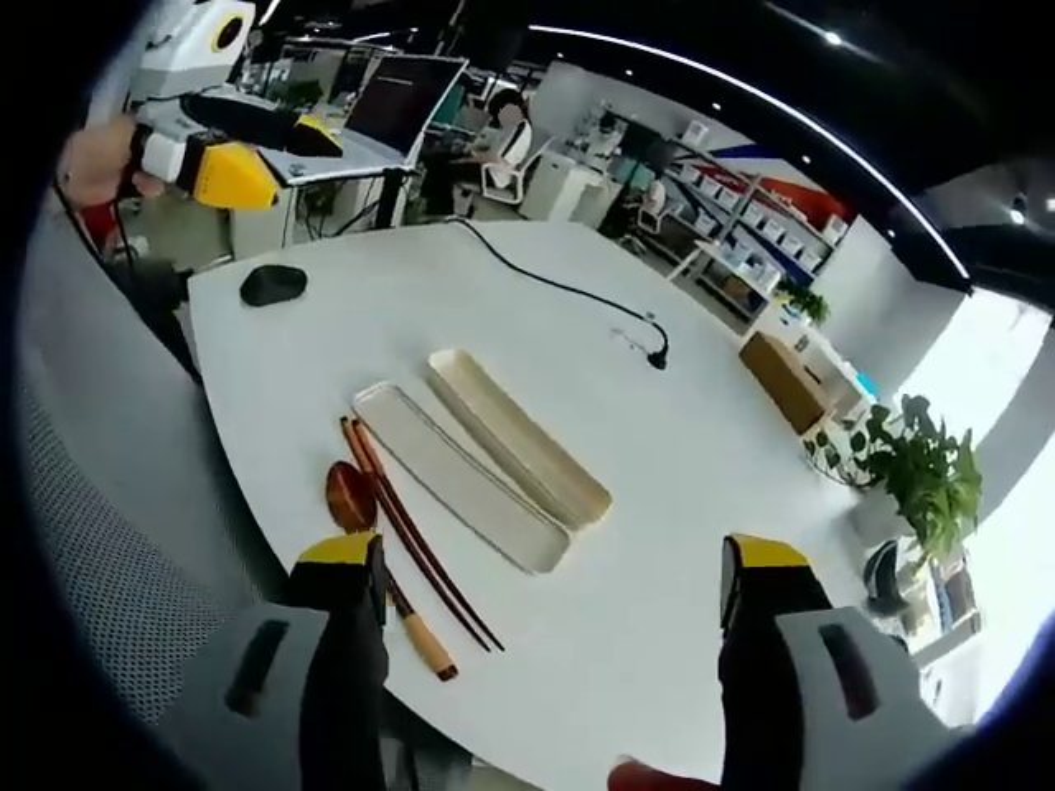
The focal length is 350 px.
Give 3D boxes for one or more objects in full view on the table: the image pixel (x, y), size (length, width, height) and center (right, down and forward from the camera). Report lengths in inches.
1. white rectangular tray: [516, 444], [9.7, 2.4, 0.7], [-0.8, 1.6, 13.8] in

